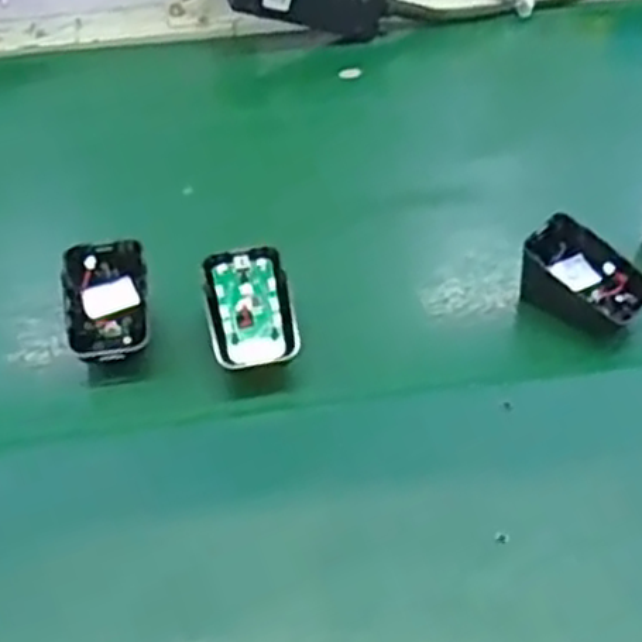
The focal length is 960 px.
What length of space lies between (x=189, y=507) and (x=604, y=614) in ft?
0.628

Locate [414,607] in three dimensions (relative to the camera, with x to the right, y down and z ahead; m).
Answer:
(0.039, 0.121, 0.397)

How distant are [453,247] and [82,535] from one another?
0.484 m

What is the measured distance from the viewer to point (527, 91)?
2.674 feet

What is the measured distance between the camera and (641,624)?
1.295 ft

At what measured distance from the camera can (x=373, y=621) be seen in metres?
0.392

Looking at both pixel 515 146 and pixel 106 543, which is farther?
pixel 515 146

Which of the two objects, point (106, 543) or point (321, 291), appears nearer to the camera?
point (106, 543)

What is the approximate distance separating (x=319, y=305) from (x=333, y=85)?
0.180 m

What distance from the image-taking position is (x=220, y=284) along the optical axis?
0.511 m

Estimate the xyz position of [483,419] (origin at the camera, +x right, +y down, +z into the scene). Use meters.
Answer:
(0.080, 0.049, 0.469)

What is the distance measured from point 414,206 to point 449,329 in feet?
0.367

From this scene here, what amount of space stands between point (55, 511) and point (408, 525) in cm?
16.8

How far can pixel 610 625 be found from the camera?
1.295 ft

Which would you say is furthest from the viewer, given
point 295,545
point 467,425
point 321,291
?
point 321,291

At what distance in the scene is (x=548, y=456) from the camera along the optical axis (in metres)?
0.451

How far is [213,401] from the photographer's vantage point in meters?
0.501

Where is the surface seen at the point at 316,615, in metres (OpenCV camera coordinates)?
(-0.002, 0.124, 0.395)

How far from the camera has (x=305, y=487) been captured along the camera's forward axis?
446 millimetres

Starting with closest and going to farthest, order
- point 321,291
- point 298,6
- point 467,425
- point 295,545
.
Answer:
point 295,545, point 467,425, point 298,6, point 321,291

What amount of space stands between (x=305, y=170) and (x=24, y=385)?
1.174ft

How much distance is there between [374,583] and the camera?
404 millimetres
